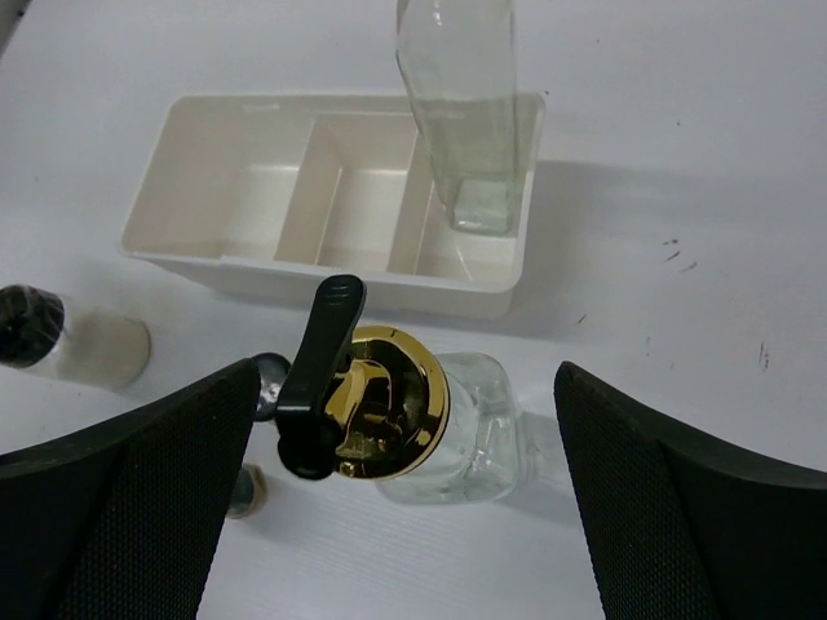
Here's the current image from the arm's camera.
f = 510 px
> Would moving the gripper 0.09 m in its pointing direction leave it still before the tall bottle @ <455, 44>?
Yes.
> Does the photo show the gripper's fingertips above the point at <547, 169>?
No.
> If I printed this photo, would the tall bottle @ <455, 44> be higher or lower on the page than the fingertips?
Higher.
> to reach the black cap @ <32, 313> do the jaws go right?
No.
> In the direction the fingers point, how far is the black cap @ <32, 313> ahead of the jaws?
0.14 m.
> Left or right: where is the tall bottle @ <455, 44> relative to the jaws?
Right.
